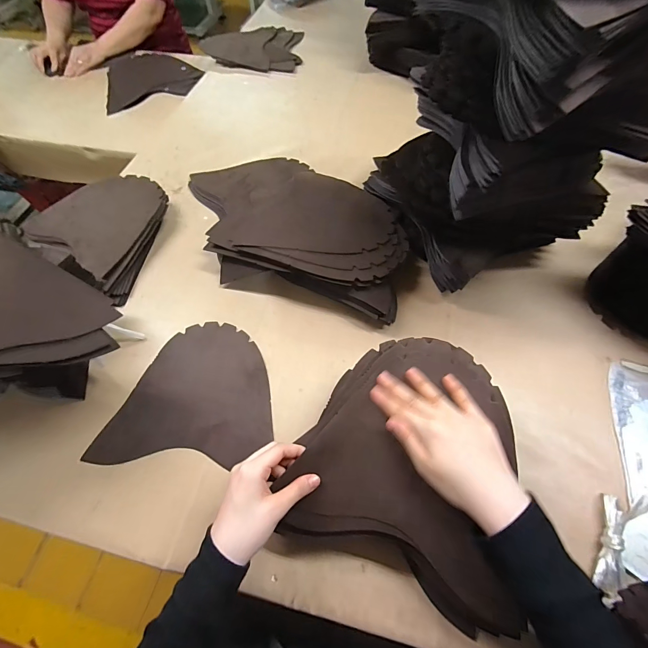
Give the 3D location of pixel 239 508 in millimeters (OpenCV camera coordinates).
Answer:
(-80, 176, 326)

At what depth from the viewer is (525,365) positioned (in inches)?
19.82

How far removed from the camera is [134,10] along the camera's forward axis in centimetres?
101.4

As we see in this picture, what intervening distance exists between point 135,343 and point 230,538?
35.0cm

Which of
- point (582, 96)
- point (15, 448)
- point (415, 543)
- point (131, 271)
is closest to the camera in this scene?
point (582, 96)

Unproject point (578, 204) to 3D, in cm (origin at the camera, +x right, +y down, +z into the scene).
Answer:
(37.0, -17.4, 49.9)

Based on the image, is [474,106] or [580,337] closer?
[474,106]

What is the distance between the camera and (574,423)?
1.521 ft

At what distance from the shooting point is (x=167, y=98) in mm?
910

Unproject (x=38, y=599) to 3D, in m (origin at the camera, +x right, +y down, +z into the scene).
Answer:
(-0.836, 0.805, 1.003)

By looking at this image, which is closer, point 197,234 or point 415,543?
point 415,543

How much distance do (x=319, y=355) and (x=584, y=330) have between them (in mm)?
410

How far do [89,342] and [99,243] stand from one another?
0.307 metres

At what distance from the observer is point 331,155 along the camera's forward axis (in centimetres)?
75.9

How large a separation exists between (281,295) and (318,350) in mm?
118

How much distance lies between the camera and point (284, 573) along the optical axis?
38.8 centimetres

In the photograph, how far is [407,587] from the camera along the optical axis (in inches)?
14.78

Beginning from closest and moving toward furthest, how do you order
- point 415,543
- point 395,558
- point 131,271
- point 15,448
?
point 415,543 < point 395,558 < point 15,448 < point 131,271

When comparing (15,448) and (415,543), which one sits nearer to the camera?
(415,543)

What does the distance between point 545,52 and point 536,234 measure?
1.064 ft

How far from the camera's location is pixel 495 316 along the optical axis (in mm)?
542

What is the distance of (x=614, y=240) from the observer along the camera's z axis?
0.620 metres

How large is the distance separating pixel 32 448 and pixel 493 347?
675 millimetres
